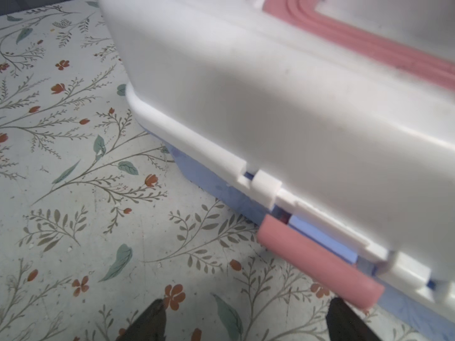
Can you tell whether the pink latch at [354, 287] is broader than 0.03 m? no
